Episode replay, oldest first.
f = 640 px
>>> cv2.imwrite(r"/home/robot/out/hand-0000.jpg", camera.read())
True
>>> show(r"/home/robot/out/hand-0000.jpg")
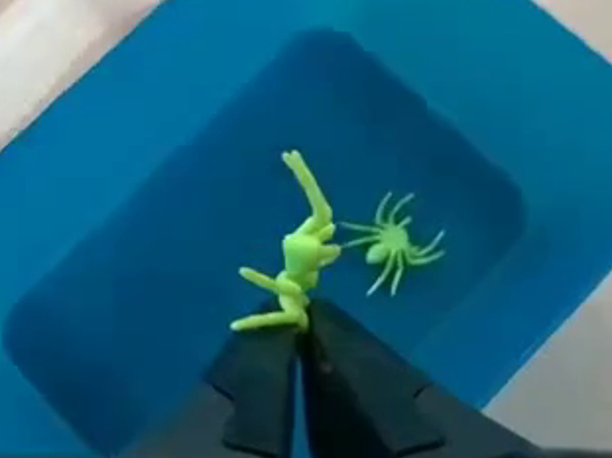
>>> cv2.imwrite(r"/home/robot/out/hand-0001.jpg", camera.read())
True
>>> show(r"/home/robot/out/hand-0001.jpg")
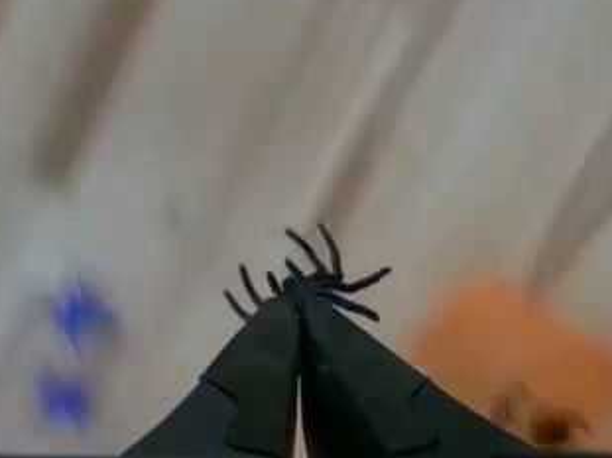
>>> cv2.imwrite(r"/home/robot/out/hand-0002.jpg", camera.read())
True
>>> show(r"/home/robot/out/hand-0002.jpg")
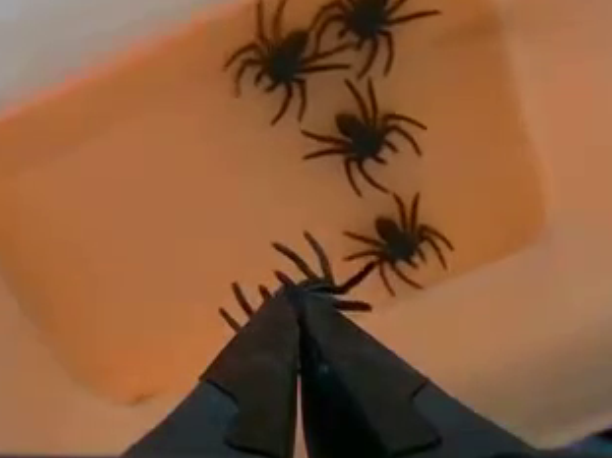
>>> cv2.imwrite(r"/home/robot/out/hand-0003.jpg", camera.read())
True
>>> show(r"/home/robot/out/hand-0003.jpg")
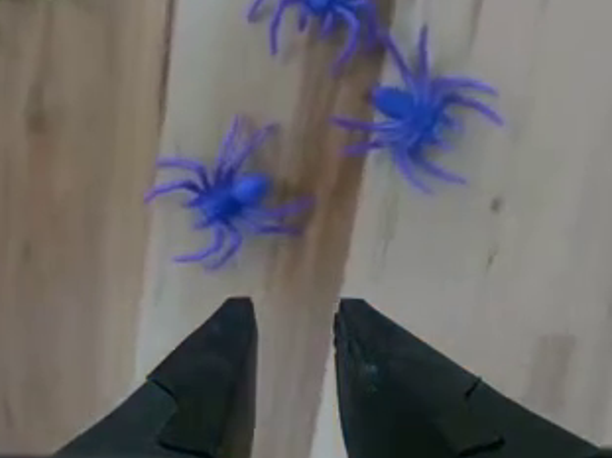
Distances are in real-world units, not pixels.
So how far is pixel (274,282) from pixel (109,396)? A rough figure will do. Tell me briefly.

Just about 5 centimetres.

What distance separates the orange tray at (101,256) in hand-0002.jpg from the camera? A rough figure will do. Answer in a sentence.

It's about 20 centimetres away.

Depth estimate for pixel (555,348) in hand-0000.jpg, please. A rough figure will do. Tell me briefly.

Roughly 22 centimetres from the viewpoint.

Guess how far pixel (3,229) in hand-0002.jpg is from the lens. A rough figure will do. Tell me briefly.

Around 19 centimetres.

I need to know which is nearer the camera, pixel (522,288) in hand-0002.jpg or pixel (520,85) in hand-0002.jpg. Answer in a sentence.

Pixel (520,85) in hand-0002.jpg is in front.

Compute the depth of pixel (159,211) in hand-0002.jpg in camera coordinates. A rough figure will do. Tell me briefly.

Maybe 19 centimetres.

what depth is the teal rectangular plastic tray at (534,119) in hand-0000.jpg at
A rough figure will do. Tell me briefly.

Somewhere near 20 centimetres.

